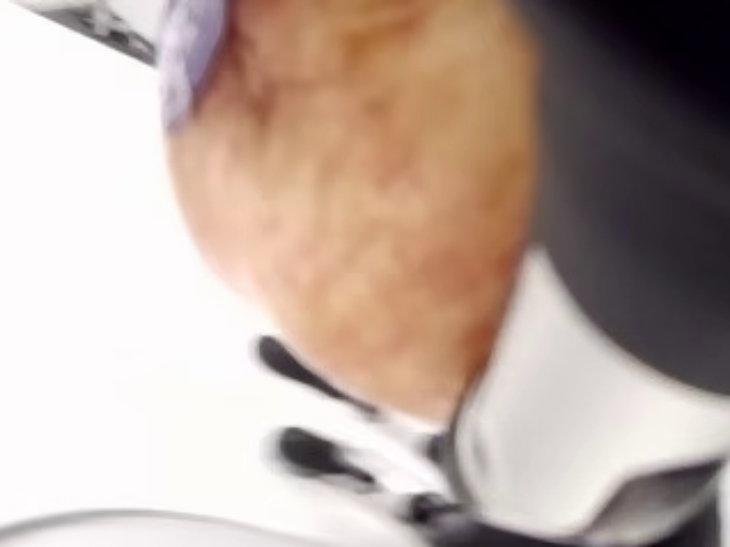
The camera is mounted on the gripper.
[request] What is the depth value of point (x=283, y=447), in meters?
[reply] about 0.269 meters
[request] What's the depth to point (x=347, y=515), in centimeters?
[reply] about 26.9 centimeters
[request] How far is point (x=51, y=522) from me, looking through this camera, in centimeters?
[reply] about 13.2 centimeters
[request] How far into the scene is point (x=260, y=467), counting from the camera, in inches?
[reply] about 10.4 inches
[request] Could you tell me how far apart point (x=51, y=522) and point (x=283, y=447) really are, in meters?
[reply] about 0.139 meters
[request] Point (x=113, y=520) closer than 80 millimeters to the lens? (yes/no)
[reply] no
